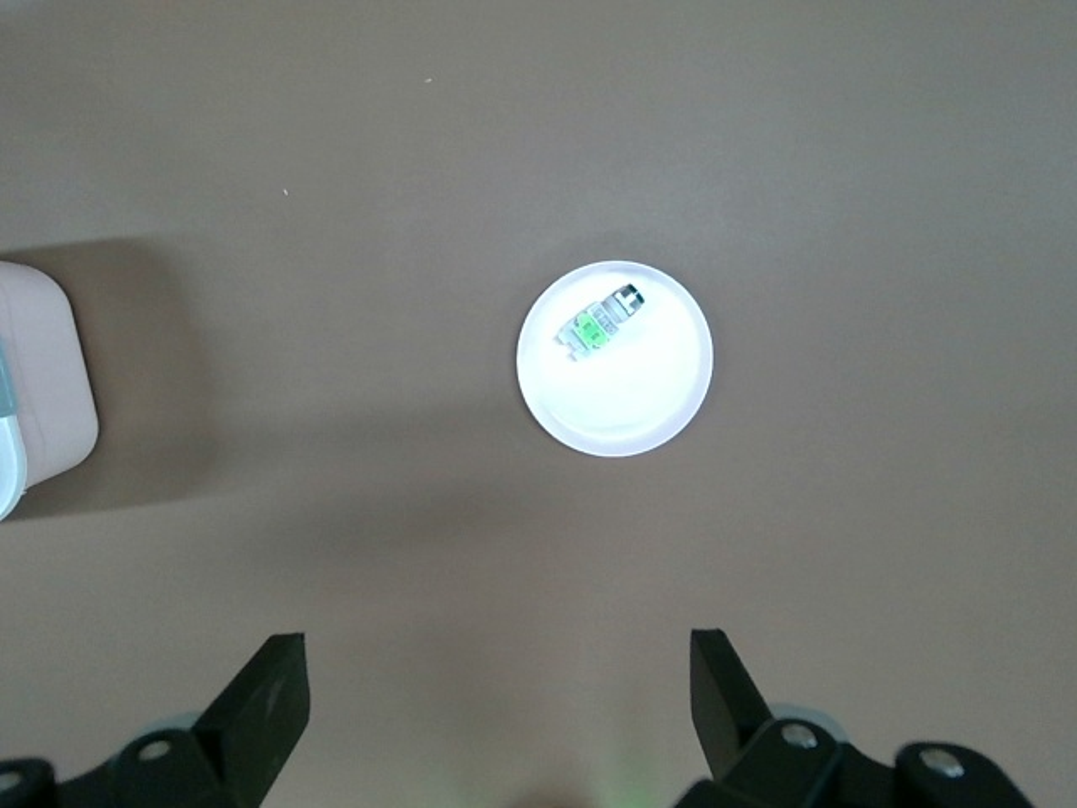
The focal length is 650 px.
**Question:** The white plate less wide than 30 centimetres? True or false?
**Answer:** True.

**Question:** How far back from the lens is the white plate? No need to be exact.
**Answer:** 63 centimetres.

